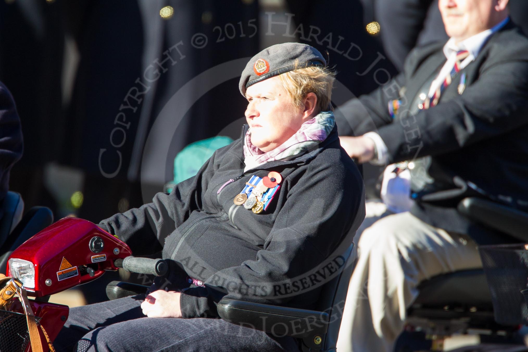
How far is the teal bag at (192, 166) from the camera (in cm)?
1930.7
